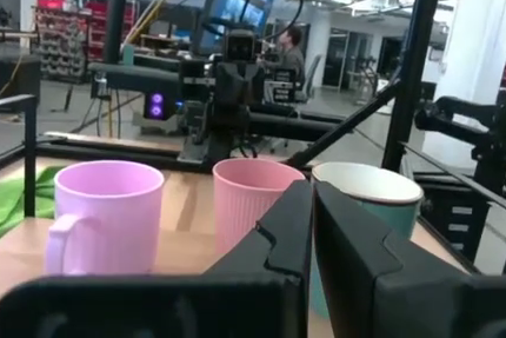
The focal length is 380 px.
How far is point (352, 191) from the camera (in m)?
0.350
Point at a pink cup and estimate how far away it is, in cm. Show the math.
Position in the image: (102, 242)
Opposite edges: (55, 214), (158, 224)
Span in pixels = √((158 − 55)² + (224 − 214)²) = 103 px
True span ≈ 8.4 cm
Distance = focal length × true span / span in pixels = 380 × 8.4 / 103 = 31.0 cm
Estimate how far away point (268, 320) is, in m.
0.036
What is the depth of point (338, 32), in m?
5.040
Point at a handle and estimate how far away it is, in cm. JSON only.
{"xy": [68, 220], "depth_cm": 29.7}
